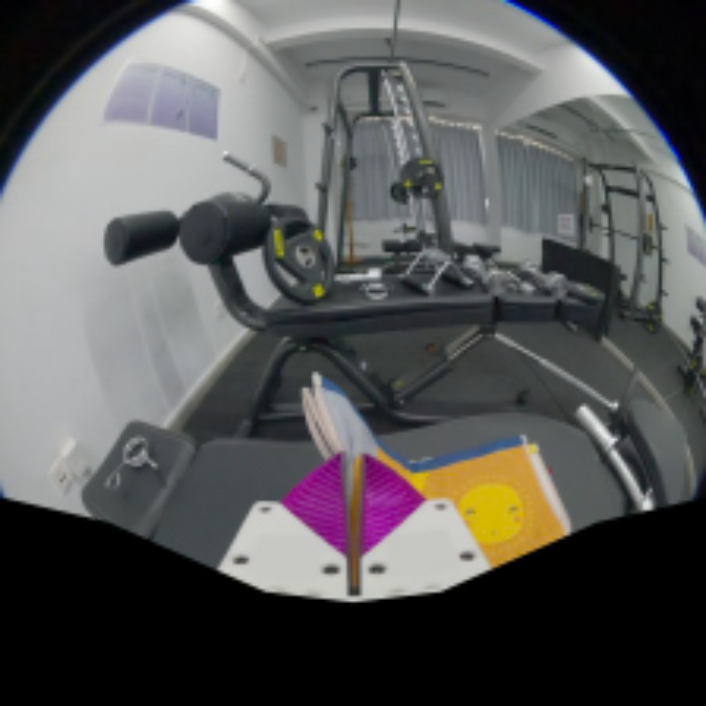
* **distance from camera to the spot at pixel (436, 417):** 101.2 cm
* **distance from camera to the spot at pixel (505, 531):** 21.7 cm
* **distance from camera to the spot at pixel (133, 237):** 49.8 cm
